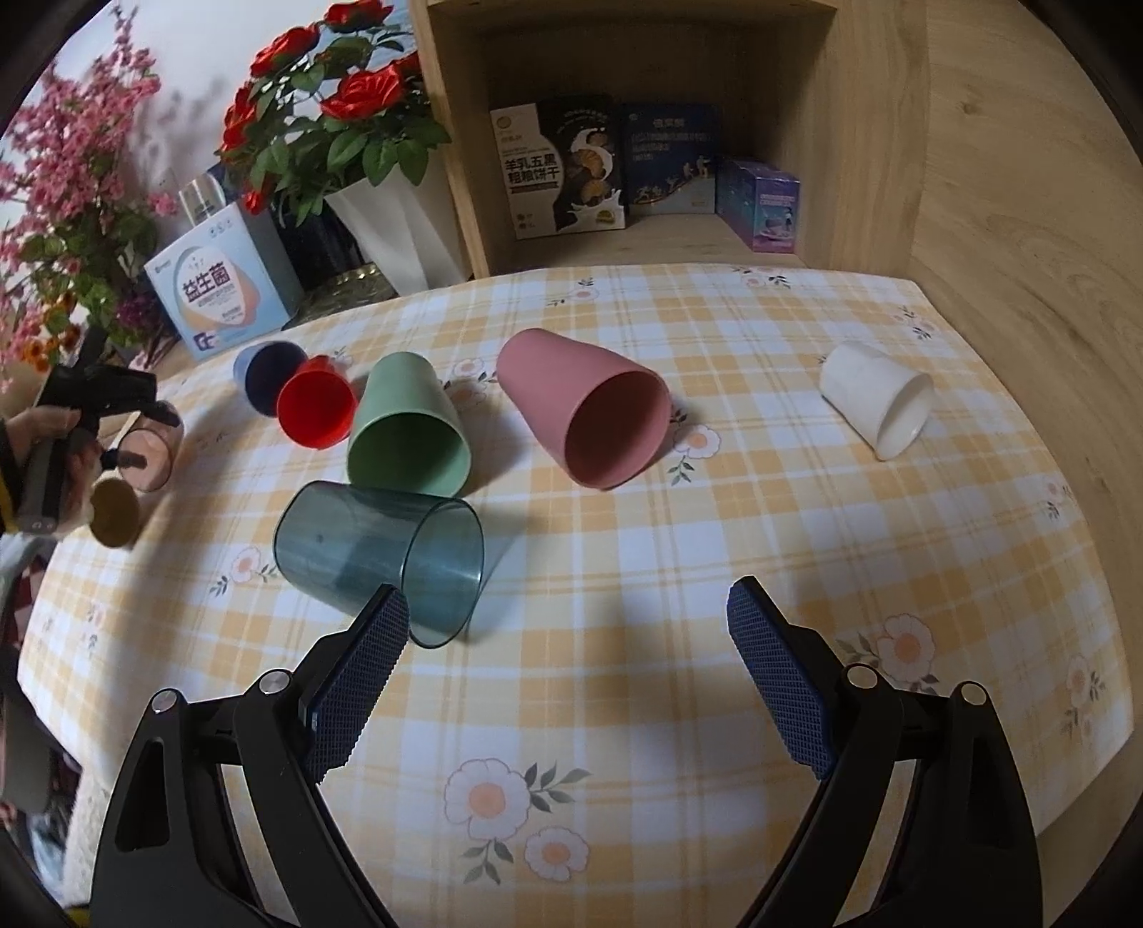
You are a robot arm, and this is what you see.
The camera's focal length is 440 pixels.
### What is the true length of the brown cup at (597, 410), not its size in pixels in mm?
Roughly 114 mm.

### What's the spatial distance between the small white cup at (883, 397) and the brown cup at (597, 410) in mm?
Roughly 179 mm.

### Is the brown cup at (597, 410) more than 28 mm in width?
Yes.

